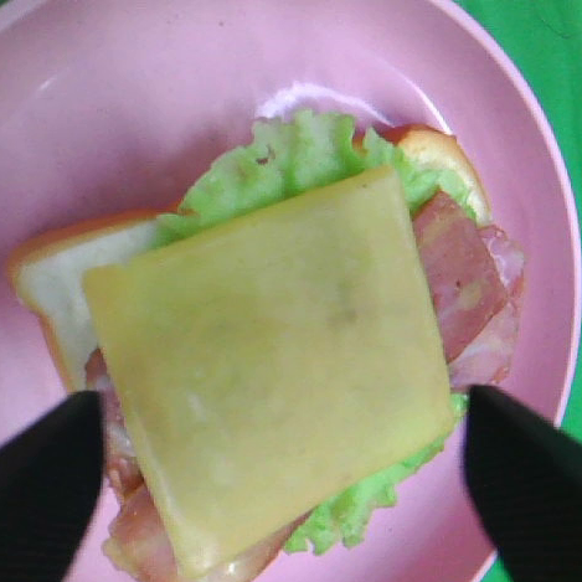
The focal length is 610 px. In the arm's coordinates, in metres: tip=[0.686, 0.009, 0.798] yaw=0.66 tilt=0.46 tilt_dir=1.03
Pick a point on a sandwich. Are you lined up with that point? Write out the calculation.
Sandwich: pixel (283, 334)
Going straight down, the gripper lands at: (237, 387)
Gap right in the picture ~ 0.012 m
Gap up in the picture ~ 0.011 m
Picture right, in the arm's axes = (cos(yaw), sin(yaw)) = (cos(0.66), sin(0.66)) = (0.790, 0.613)
Picture up, in the arm's axes = (-sin(yaw), cos(yaw)) = (-0.613, 0.790)
Move = gap right * picture right + gap up * picture up = 0.012 * (0.790, 0.613) + 0.011 * (-0.613, 0.790) = (0.003, 0.016) m
New position = tip + move = (0.686, 0.009) + (0.003, 0.016) = (0.689, 0.025) m
Distance to move = sqrt(0.003**2 + 0.016**2) = 0.016 m
Lined up (within 0.02 m)? 0.016 < 0.02, so yes
